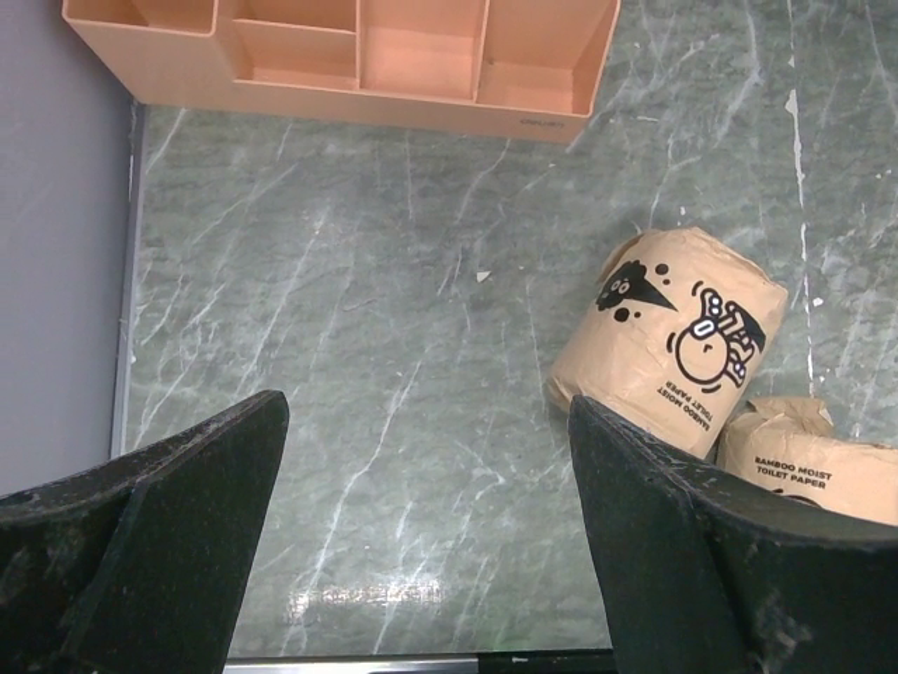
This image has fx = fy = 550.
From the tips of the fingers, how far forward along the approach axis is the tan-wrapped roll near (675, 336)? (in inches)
Approx. 4.8 inches.

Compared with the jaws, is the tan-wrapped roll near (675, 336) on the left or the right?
Right.

